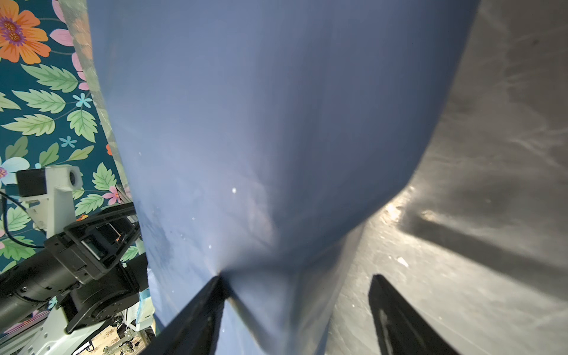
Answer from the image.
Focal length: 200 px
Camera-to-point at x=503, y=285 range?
Roughly 9.0 cm.

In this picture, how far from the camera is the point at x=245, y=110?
Somewhere near 4.9 cm.

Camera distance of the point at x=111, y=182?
Its depth is about 58.5 cm.

